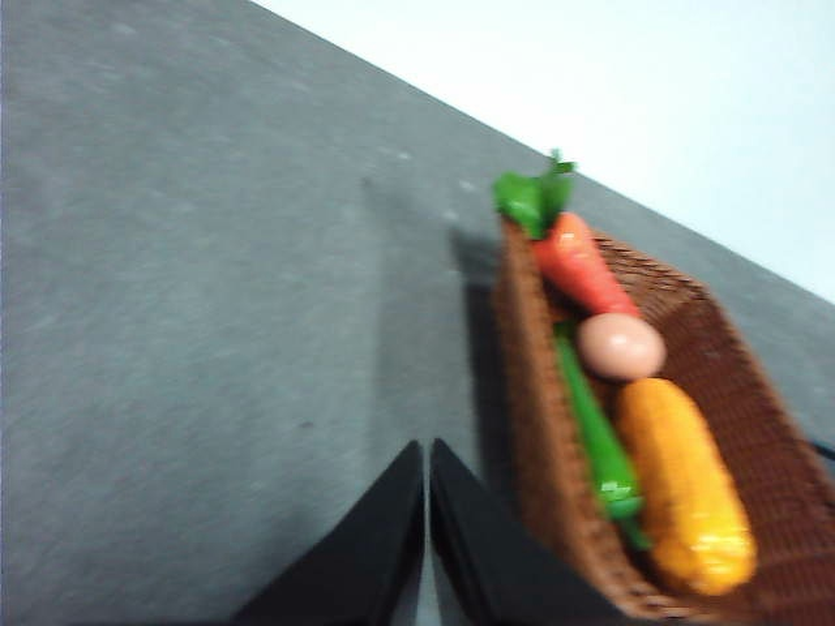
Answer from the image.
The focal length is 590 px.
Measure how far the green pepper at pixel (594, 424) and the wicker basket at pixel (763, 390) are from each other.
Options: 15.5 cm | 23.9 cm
15.5 cm
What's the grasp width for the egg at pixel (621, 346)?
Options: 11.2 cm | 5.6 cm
5.6 cm
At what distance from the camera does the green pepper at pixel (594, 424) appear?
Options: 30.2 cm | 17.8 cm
30.2 cm
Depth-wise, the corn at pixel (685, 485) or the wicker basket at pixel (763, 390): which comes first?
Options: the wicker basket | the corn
the corn
